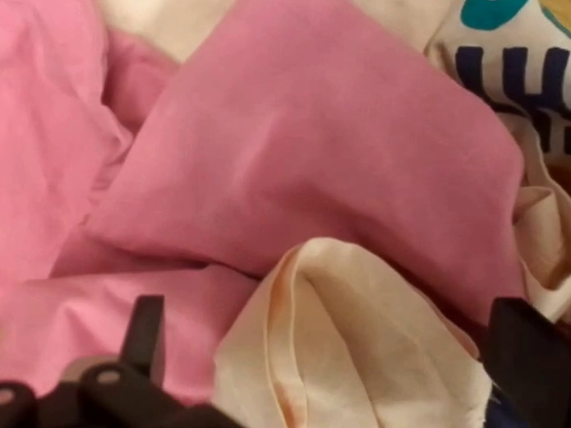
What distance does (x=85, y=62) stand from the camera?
0.241m

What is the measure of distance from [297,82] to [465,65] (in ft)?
0.213

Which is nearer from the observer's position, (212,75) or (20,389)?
(20,389)

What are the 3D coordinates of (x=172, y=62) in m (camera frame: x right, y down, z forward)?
(-0.049, -0.065, 0.259)

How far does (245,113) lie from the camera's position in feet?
0.743

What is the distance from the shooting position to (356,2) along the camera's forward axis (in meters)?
0.235

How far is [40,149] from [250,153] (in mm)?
103

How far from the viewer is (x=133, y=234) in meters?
0.237

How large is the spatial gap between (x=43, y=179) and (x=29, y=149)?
0.047 ft

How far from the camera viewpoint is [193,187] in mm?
231

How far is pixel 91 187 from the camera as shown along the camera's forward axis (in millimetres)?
263

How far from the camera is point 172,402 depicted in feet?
0.341

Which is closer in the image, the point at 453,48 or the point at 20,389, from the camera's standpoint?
the point at 20,389

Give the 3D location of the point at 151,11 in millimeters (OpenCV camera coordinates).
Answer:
(-57, -86, 253)

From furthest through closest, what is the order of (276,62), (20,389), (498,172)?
(276,62) > (498,172) > (20,389)

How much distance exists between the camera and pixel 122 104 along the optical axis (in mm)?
254

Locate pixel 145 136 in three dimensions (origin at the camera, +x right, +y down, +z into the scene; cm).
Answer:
(-5.5, -3.0, 23.2)

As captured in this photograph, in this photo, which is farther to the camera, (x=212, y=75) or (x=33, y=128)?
(x=33, y=128)

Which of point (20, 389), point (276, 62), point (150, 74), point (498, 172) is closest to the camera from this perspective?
point (20, 389)

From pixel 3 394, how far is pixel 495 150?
16.0 cm

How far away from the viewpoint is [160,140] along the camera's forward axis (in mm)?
230

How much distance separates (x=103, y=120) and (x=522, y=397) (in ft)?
0.615

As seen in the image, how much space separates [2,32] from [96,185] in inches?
2.89
